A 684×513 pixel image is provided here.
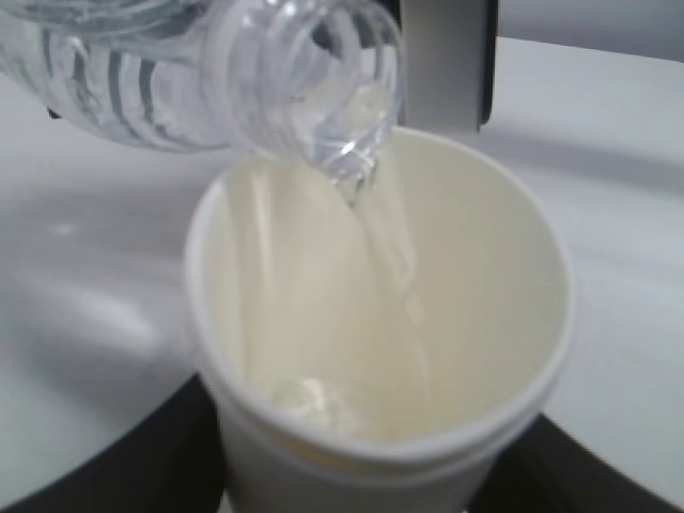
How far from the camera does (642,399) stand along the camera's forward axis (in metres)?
0.190

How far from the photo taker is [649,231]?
0.906 ft

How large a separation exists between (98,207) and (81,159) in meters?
0.056

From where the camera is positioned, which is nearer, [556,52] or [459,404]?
[459,404]

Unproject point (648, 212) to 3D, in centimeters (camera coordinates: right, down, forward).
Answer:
(16.8, -1.5, 29.1)

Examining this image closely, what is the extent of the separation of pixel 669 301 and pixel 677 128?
0.211 m

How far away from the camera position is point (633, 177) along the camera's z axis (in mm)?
322

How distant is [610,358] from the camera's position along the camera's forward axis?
8.07 inches

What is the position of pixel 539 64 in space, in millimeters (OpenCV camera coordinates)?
(181, -161, 488)

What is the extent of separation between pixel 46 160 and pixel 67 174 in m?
0.024

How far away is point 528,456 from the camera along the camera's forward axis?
80 mm

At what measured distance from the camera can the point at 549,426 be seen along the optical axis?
8.8 centimetres

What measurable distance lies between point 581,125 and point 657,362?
0.737ft

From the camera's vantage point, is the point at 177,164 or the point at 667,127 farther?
the point at 667,127

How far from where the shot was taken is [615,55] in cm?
52.3

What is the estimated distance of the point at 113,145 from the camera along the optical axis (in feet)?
1.061

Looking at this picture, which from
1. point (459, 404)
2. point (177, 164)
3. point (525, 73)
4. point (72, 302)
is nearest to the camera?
point (459, 404)
